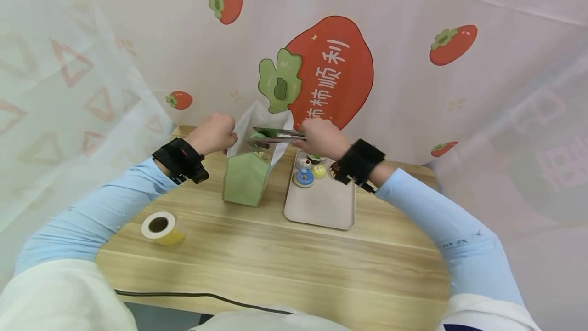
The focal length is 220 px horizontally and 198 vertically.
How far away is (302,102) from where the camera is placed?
25.68 inches

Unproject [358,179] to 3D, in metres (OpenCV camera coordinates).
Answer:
(0.100, 0.026, 0.362)

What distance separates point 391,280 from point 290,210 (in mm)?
350

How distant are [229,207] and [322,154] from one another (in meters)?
0.402

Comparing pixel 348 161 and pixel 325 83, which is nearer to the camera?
pixel 348 161

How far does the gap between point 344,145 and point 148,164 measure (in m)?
0.307

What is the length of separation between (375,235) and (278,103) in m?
0.519

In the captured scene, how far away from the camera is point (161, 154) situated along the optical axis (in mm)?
338

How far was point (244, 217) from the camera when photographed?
0.639 meters

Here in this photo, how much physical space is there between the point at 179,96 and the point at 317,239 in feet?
1.987

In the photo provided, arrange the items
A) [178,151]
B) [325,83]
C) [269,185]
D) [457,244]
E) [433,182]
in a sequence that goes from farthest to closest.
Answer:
[433,182], [269,185], [325,83], [178,151], [457,244]

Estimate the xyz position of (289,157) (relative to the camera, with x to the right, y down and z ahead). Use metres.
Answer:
(-0.035, -0.030, 0.790)

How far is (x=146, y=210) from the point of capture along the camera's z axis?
1.949ft

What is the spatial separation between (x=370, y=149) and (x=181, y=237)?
1.796 ft

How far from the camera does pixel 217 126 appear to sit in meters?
0.389

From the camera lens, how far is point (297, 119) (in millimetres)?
688

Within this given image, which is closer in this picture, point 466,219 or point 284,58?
point 466,219

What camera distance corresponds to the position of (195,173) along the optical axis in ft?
1.226

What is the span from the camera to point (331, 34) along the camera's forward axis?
18.79 inches

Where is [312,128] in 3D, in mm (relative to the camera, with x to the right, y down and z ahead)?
(23, -72, 383)

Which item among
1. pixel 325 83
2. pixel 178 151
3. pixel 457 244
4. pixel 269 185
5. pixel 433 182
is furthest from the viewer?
pixel 433 182

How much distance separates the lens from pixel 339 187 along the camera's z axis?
0.718 meters
